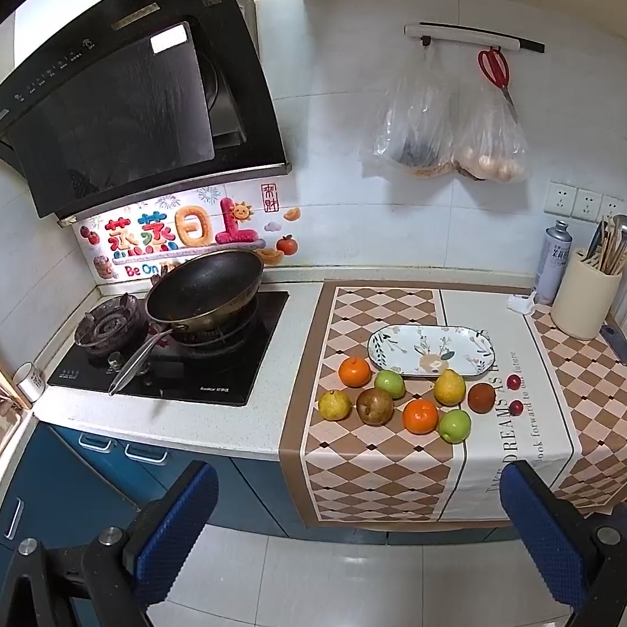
Of the two, the green apple seen at <455, 424> and the pan seen at <206, 289>, the farther is the pan.
As for the large yellow fruit seen at <449, 391> and the floral plate seen at <417, 351>, the farther away is the floral plate.
The real-world length of the floral plate seen at <417, 351> comes to approximately 283 mm.
The Euclidean distance from the pan seen at <206, 289> to the floral plate seen at <417, 351> measures 572 mm.
